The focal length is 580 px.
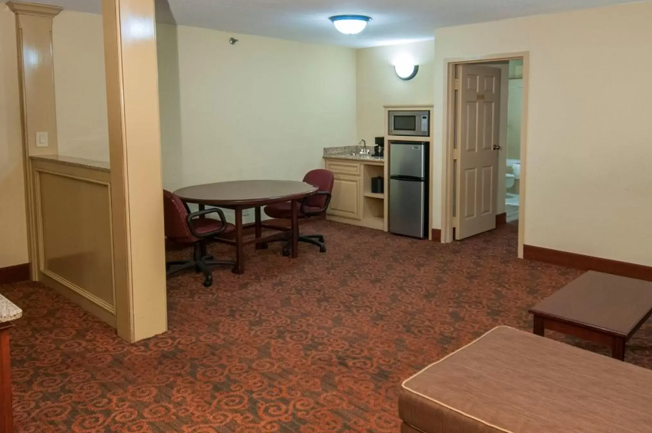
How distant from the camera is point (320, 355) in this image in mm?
3471

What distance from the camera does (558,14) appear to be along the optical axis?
512 cm

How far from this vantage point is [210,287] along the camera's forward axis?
4830mm

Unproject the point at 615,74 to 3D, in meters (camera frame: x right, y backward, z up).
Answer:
(2.46, -4.82, 1.20)

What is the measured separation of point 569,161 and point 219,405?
3.88m

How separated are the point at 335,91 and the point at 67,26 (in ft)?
11.6

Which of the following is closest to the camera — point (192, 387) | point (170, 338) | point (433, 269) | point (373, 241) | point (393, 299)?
point (192, 387)

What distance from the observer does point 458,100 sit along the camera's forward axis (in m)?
6.15

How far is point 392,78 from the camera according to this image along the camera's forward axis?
756 cm

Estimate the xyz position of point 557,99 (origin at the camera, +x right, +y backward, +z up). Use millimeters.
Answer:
(2126, -5240, 1073)

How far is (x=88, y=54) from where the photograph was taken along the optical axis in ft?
17.2

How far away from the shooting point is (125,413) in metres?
2.86

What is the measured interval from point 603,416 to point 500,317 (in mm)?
2284

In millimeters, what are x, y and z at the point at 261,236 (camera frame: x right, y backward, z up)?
(-670, -6113, -208)

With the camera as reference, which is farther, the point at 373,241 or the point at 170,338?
the point at 373,241

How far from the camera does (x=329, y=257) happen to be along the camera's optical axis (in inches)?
226

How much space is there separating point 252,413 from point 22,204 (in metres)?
3.28

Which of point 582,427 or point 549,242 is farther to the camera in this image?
point 549,242

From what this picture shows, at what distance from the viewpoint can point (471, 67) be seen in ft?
20.3

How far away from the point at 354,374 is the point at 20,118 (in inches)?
142

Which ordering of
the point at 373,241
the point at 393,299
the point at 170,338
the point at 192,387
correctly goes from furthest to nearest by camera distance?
the point at 373,241, the point at 393,299, the point at 170,338, the point at 192,387

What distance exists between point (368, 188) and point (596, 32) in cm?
320
